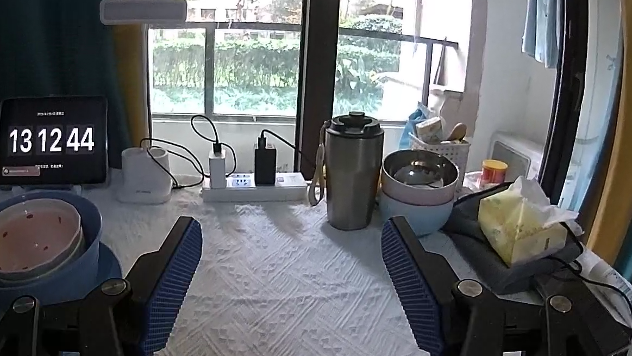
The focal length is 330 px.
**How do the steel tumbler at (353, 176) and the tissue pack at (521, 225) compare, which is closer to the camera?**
the tissue pack

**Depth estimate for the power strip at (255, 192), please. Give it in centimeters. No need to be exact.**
58 centimeters

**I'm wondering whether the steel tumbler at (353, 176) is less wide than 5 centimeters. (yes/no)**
no

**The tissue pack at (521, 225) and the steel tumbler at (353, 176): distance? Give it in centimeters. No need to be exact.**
25 centimeters

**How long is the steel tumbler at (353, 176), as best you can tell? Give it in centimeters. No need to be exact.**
18 centimeters

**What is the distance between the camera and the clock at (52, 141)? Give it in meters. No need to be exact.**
0.52 meters

